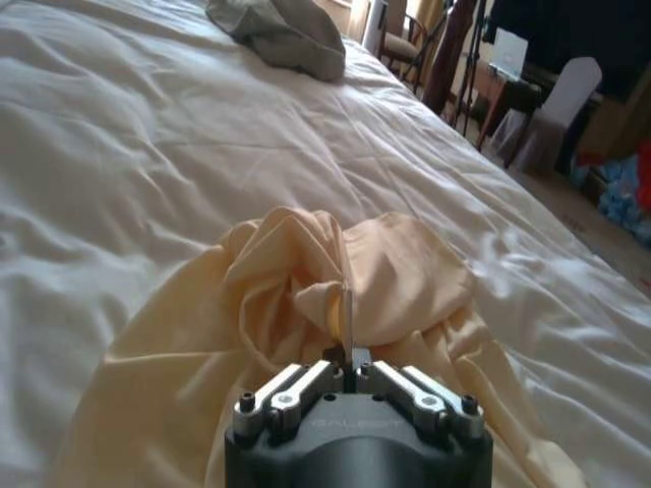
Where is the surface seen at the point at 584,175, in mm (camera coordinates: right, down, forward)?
(2755, -577, 3563)

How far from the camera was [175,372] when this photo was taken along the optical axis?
221 millimetres

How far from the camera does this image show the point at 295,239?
0.276 meters

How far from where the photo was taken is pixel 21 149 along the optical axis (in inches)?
13.41

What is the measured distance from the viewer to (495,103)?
306.2cm

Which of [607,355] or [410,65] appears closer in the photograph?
[607,355]

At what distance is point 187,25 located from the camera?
2.835ft

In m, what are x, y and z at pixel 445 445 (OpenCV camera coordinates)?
(0.039, 0.050, 0.111)

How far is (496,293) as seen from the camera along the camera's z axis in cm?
43.1

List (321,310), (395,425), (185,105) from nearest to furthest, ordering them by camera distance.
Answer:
(395,425)
(321,310)
(185,105)

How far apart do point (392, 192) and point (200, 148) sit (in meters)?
0.296

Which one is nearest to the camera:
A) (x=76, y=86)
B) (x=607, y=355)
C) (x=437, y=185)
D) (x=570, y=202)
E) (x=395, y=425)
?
(x=395, y=425)

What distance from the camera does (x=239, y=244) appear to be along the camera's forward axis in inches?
12.13

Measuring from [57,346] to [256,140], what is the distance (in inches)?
13.78

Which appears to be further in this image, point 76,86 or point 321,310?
point 76,86

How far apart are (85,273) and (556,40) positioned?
4.522m

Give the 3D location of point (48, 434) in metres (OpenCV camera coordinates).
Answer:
(-0.165, 0.083, 0.191)

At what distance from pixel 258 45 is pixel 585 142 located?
409.4cm

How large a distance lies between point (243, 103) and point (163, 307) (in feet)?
1.371

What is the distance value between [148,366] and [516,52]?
368.1cm

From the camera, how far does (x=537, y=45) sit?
363.8cm

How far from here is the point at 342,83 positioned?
3.098 feet

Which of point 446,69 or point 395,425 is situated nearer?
point 395,425
